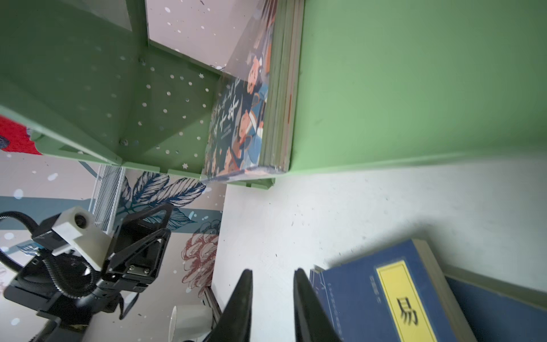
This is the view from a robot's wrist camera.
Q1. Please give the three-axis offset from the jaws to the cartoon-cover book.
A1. 1.4 inches to the left / 0.9 inches up / 4.7 inches forward

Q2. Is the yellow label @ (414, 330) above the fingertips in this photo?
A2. No

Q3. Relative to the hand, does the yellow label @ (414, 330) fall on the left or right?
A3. Right

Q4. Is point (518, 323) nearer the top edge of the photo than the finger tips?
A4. No

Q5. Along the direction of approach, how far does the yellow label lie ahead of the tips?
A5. 0.6 inches

